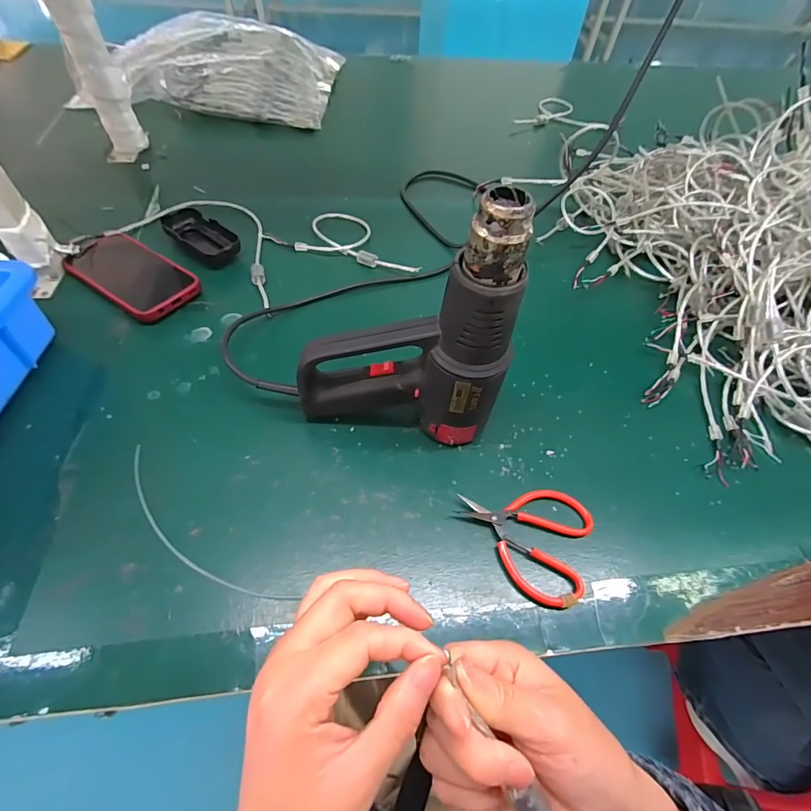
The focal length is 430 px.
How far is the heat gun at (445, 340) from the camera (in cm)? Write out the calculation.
Opposite edges: (479, 189), (479, 434)
Physical size: about 19.8 cm
Size in pixels = 434 - 189 = 245 px
Distance from the camera = focal length * physical size / size in pixels = 430 * 19.8 / 245 = 34.8 cm
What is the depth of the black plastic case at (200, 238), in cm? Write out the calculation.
Opposite edges: (165, 216), (232, 261)
Physical size: about 10.6 cm
Size in pixels = sqrt((232 - 165)^2 + (261 - 216)^2) = 81 px
Distance from the camera = focal length * physical size / size in pixels = 430 * 10.6 / 81 = 56.3 cm
